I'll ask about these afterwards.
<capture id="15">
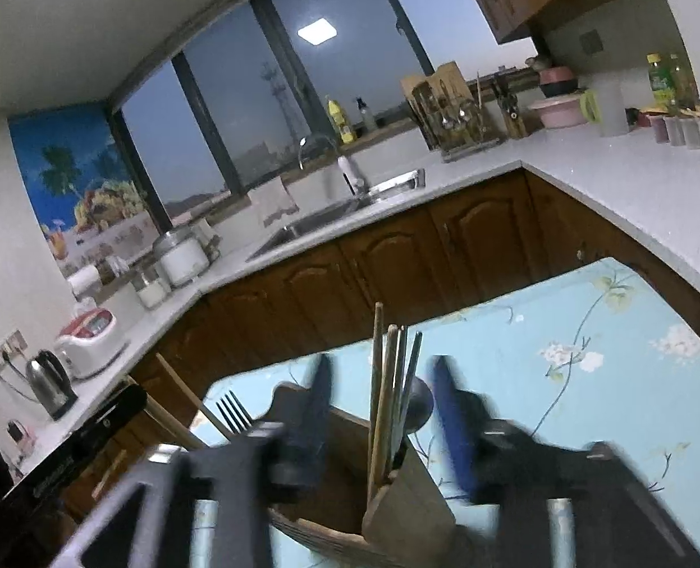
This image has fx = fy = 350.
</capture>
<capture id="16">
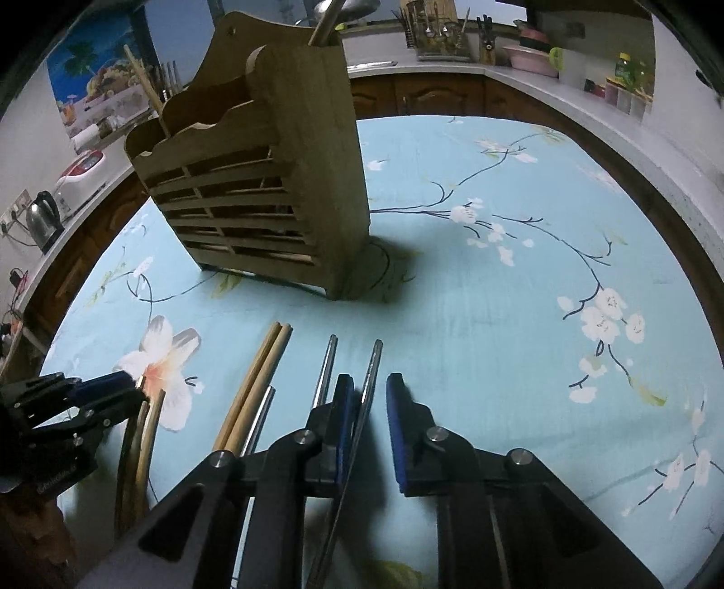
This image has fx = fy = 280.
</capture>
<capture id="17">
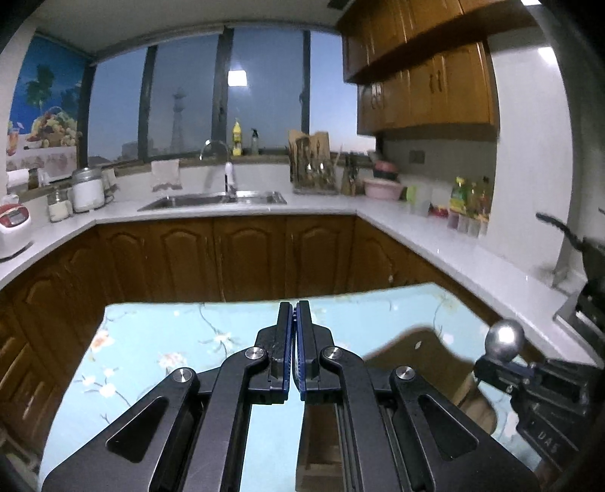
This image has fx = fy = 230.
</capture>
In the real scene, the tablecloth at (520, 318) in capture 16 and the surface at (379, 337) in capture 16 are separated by 0.08 meters, point to point.
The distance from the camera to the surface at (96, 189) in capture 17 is 1.13 meters.
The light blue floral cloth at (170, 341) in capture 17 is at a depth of 0.33 meters.
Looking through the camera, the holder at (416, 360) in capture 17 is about 0.13 meters away.
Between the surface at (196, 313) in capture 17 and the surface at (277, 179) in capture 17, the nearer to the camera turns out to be the surface at (196, 313) in capture 17.
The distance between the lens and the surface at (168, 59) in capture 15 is 1.65 meters.
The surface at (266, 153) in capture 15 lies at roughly 1.87 meters from the camera.
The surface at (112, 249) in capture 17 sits 1.01 meters from the camera.
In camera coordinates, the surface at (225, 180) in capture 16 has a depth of 0.11 meters.
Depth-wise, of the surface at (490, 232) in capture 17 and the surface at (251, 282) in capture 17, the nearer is the surface at (490, 232) in capture 17.
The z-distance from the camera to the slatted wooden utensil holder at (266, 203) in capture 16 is 0.12 meters.
